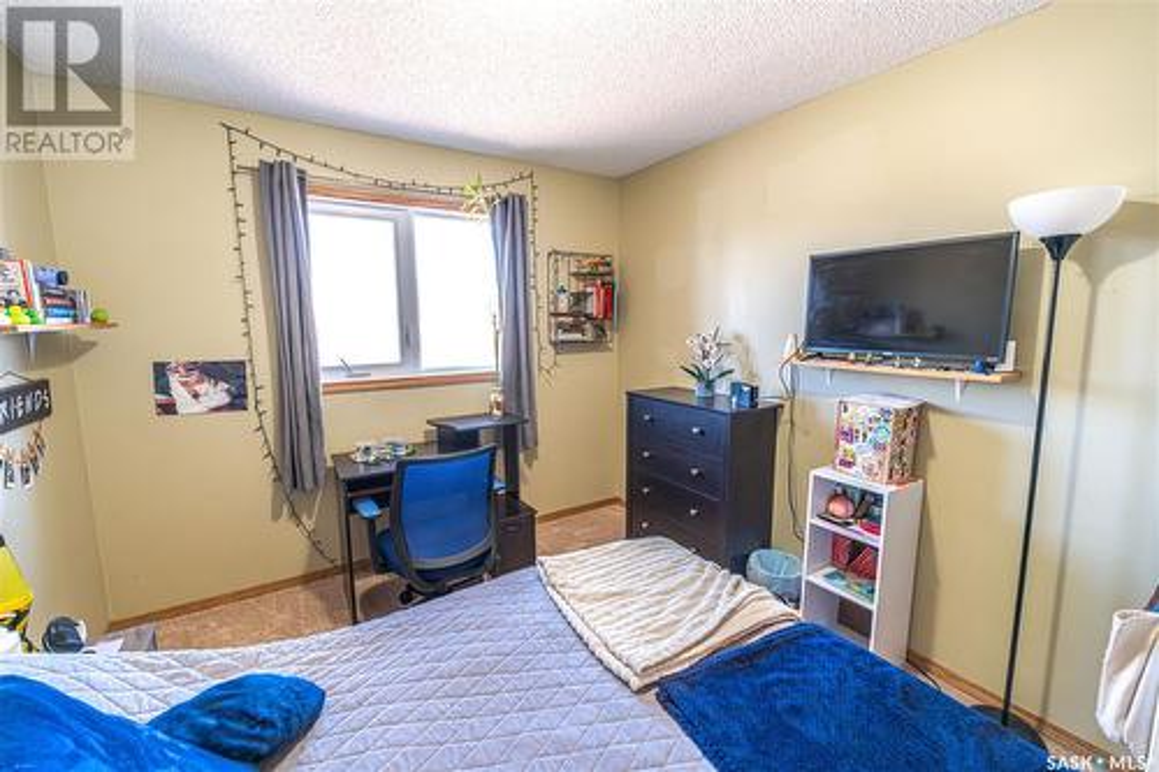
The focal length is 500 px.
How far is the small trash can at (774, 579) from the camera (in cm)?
257.4
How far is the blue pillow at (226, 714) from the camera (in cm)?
101.6
